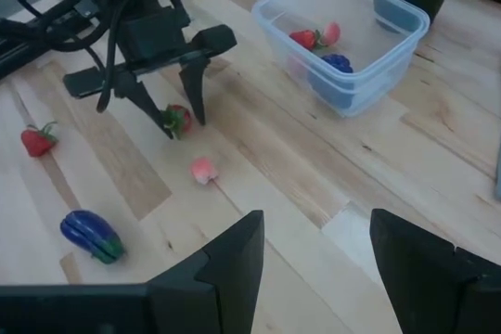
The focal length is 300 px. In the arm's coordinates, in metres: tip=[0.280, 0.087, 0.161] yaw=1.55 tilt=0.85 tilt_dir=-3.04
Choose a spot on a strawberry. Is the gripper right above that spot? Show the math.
Strawberry: pixel (38, 139)
Where the gripper would land: (328, 283)
Offset right in the picture ≈ -0.356 m
Offset up in the picture ≈ 0.172 m
Picture right, in the arm's axes = (cos(yaw), sin(yaw)) = (cos(1.55), sin(1.55)) = (0.021, 1.000)
Picture up, in the arm's axes = (-sin(yaw), cos(yaw)) = (-1.000, 0.021)
Move = offset right * picture right + offset up * picture up = -0.356 * (0.021, 1.000) + 0.172 * (-1.000, 0.021) = (-0.179, -0.352) m
Goal = tip + move = (0.280, 0.087) + (-0.179, -0.352) = (0.101, -0.265) m
Distance to move = sqrt((-0.179)^2 + (-0.352)^2) = 0.395 m
Lined up (within 0.02 m)? 0.395 >= 0.02, so no
